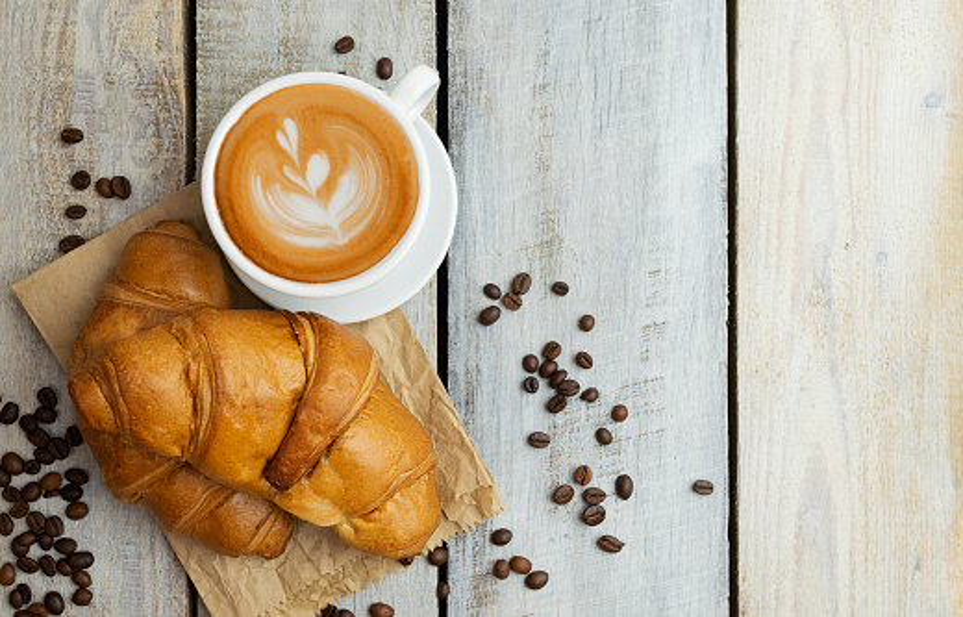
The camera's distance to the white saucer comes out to 67.0cm.
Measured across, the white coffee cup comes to 10.2cm.
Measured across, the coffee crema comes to 9.1cm.
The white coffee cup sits 61.9cm from the camera.
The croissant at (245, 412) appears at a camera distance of 60.1cm.
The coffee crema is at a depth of 61.9cm.
